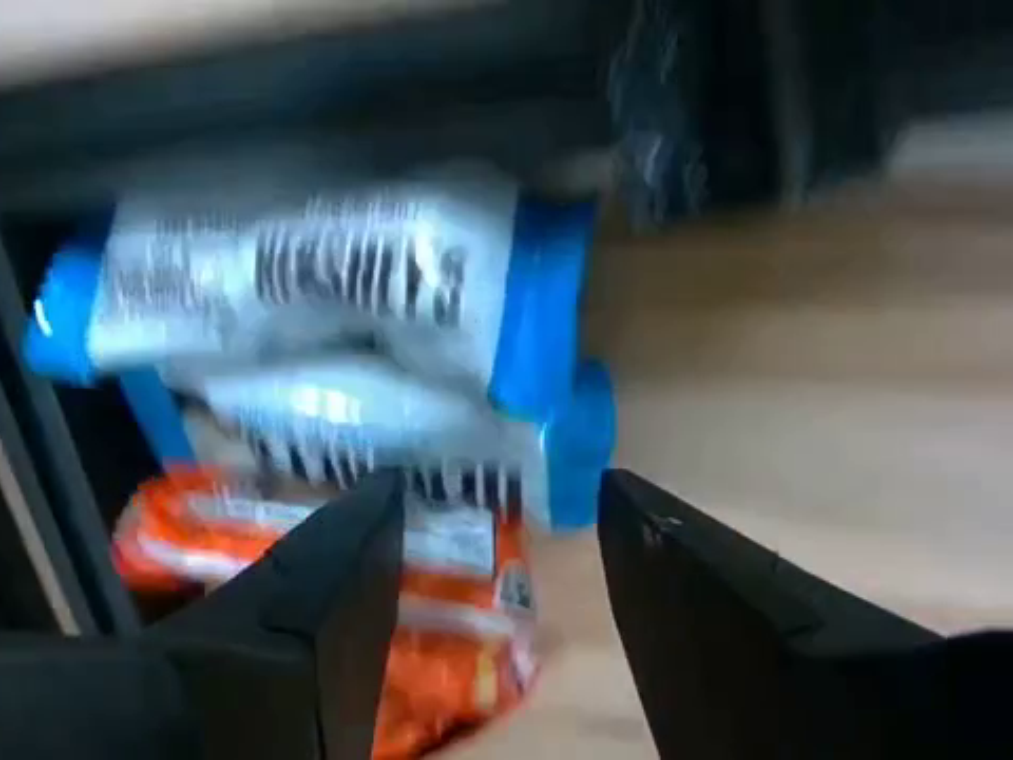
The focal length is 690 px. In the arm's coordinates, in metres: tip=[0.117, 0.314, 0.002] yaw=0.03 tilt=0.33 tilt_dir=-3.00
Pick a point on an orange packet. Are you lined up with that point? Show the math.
Orange packet: pixel (437, 594)
Going straight down, the gripper lands at: (508, 505)
Error right in the image ≈ -0.013 m
Error up in the image ≈ -0.022 m
Image right, in the arm's axes = (cos(yaw), sin(yaw)) = (cos(0.03), sin(0.03)) = (1.000, 0.030)
Image up, in the arm's axes = (-sin(yaw), cos(yaw)) = (-0.030, 1.000)
Move = error right * image right + error up * image up = -0.013 * (1.000, 0.030) + (-0.022) * (-0.030, 1.000) = (-0.012, -0.022) m
Target = tip + move = (0.117, 0.314) + (-0.012, -0.022) = (0.105, 0.292) m
Distance to move = sqrt((-0.012)^2 + (-0.022)^2) = 0.025 m
Lined up (within 0.02 m)? 0.025 >= 0.02, so no
